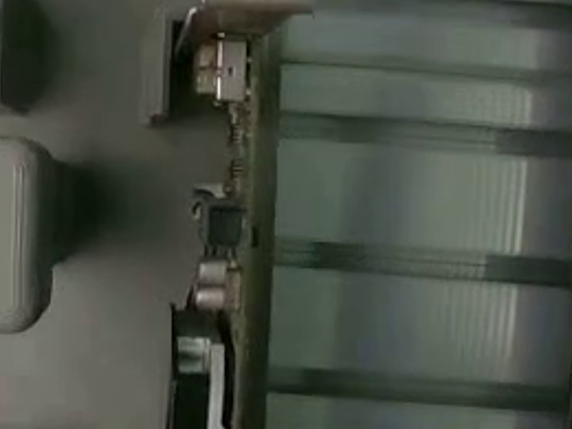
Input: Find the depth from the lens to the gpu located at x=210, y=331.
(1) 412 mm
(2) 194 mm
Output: 2
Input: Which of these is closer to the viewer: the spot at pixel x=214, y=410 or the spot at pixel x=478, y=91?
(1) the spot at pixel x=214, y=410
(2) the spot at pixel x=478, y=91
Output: 1
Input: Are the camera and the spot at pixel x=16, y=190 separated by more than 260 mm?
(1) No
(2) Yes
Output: 1
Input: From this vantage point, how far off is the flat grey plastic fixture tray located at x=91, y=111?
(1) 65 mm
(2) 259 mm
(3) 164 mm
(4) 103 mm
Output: 2
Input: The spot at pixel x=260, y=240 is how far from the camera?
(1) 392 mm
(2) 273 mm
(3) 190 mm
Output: 3
